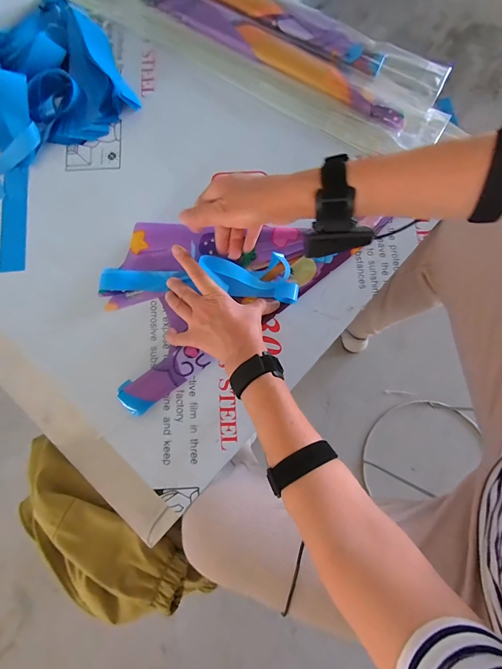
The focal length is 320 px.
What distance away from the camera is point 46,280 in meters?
0.473

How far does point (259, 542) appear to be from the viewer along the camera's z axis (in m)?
0.376

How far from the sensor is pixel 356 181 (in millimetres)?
282

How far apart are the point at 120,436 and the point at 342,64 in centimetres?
68.8

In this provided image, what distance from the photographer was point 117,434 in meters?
0.436

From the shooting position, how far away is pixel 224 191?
32.6 cm

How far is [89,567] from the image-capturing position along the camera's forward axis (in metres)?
0.439

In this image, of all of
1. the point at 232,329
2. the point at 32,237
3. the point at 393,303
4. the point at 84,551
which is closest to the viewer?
the point at 232,329

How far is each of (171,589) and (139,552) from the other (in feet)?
0.217

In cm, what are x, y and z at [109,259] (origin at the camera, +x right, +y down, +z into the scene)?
(-21.7, -11.4, 48.8)

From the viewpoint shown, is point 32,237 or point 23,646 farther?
point 23,646

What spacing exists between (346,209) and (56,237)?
431mm

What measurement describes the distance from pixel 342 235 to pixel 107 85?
1.646 feet

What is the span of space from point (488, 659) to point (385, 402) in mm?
764

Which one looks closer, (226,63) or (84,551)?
(84,551)

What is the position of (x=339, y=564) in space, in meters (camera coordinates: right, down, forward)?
(0.066, 0.171, 0.237)

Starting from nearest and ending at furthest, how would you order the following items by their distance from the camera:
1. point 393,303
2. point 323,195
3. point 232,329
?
point 323,195
point 232,329
point 393,303

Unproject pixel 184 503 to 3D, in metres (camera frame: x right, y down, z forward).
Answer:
(-0.089, 0.225, 0.424)

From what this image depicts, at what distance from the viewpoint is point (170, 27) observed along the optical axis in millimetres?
563

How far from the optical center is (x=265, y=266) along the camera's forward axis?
48.2 cm

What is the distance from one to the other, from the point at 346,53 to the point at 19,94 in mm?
534

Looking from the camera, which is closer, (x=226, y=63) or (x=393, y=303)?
(x=226, y=63)

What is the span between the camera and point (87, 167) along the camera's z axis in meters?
0.518
